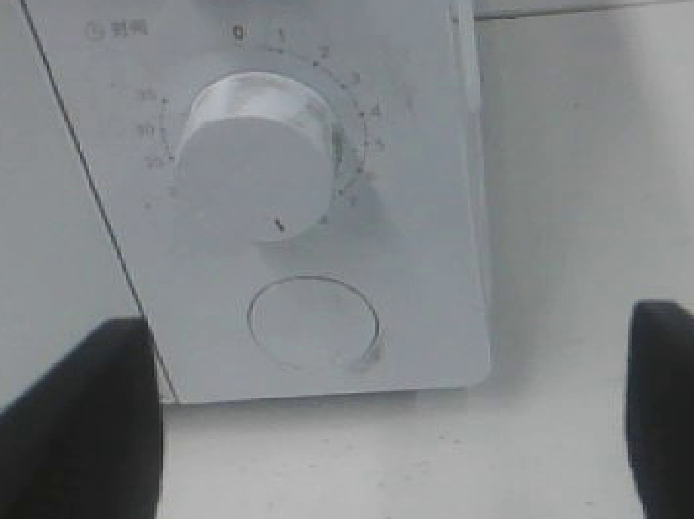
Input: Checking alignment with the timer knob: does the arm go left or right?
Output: Left.
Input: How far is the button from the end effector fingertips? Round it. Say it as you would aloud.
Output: Fourteen centimetres.
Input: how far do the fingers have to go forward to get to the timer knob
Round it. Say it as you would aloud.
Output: Nine centimetres.
